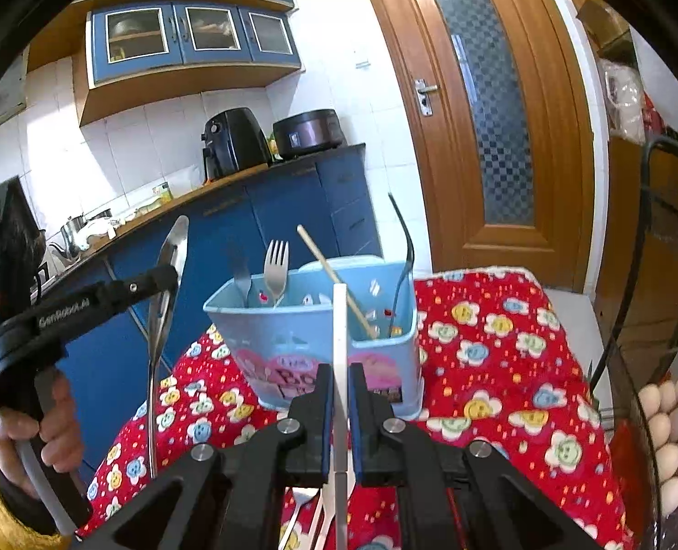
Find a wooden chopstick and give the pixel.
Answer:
[353,306]

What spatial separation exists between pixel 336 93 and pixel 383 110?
0.28m

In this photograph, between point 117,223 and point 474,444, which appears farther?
point 117,223

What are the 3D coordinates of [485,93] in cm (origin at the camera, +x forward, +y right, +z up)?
(90.7, 62.4, 80.4)

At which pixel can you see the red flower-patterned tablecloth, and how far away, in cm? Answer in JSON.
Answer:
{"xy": [497, 349], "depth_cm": 27.9}

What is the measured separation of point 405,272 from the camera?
221 mm

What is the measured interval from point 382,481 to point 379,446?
1.1 centimetres

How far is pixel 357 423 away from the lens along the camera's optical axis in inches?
3.12

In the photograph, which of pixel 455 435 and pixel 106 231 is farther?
pixel 106 231

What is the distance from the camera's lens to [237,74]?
1027 millimetres

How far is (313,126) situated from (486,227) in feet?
3.04

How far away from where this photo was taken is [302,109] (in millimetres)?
1392

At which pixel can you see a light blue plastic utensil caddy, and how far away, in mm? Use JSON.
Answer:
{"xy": [309, 345], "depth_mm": 215}

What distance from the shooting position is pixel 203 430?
0.26 metres

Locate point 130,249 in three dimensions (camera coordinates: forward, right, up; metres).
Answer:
(0.523, -0.485, 0.073)

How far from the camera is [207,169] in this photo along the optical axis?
956mm

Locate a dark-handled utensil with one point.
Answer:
[410, 252]

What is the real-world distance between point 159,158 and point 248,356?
1.17 metres

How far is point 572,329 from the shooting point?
890 mm

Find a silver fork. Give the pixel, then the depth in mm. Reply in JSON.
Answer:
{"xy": [276, 269], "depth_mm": 271}

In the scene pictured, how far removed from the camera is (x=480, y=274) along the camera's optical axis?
0.40 m

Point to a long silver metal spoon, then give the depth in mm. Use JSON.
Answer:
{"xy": [177, 241], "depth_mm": 193}

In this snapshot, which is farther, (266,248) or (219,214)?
(266,248)
